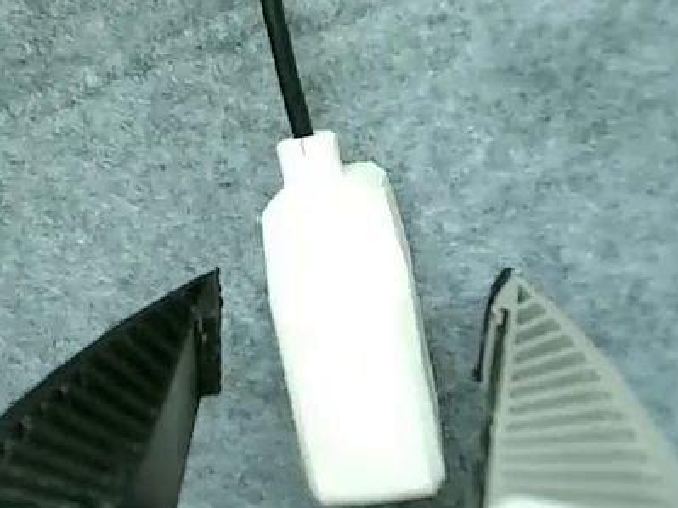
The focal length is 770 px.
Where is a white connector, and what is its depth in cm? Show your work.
Pixel: (350, 332)
Edge pixels: (311, 136), (383, 501)
Apparent size = sqrt((383 - 311)^2 + (501 - 136)^2) = 372 px
Physical size ≈ 5.9 cm
Depth = focal length * physical size / apparent size = 770 * 5.9 / 372 = 12.2 cm
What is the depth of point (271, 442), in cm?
15.6
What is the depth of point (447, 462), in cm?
14.5
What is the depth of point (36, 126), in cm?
15.1
